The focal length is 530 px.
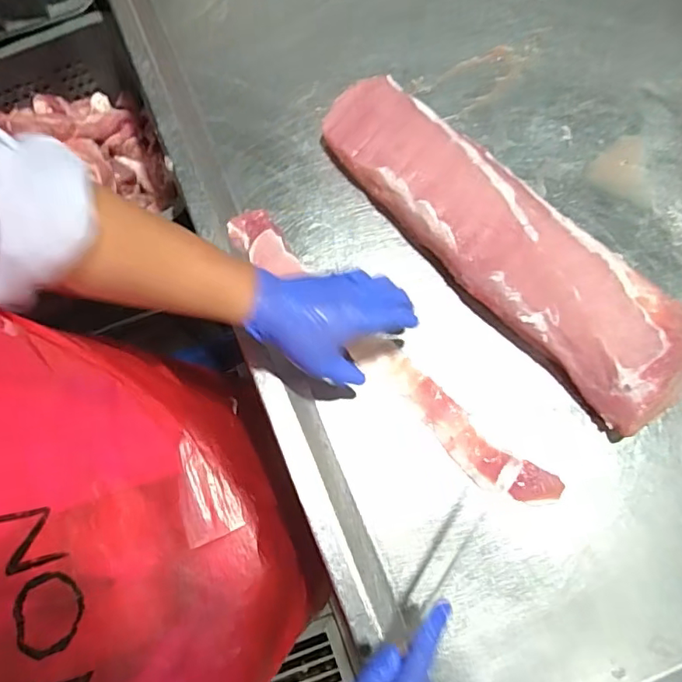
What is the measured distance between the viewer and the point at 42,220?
350mm

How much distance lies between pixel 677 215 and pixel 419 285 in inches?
11.86

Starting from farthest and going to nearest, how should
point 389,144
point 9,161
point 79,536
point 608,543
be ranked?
point 389,144 → point 608,543 → point 9,161 → point 79,536

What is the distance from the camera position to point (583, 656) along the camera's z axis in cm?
48.5

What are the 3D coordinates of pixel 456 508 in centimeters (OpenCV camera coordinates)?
(11.5, 16.8, 52.5)

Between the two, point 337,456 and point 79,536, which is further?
point 337,456

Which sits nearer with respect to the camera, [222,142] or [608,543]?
[608,543]

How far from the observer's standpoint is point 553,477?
1.727ft

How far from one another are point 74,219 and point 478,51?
54.6 centimetres

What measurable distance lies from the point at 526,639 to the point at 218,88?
0.689 metres

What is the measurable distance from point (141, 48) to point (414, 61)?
32.8 cm

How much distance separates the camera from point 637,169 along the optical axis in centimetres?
62.5

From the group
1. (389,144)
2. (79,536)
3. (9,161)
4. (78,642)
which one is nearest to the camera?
(78,642)

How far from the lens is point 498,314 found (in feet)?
1.801

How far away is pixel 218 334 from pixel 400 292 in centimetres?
70.1

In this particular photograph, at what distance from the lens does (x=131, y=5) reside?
66.3 cm

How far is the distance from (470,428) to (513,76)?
434 millimetres

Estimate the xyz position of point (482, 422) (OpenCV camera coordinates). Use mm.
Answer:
(147, 86, 553)

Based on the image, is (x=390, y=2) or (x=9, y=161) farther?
(x=390, y=2)

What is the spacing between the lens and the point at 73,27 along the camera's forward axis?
0.779m

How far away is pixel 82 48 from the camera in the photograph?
0.805 m

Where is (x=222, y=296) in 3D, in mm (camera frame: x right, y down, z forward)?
(-95, -35, 428)

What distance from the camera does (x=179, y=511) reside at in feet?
1.031
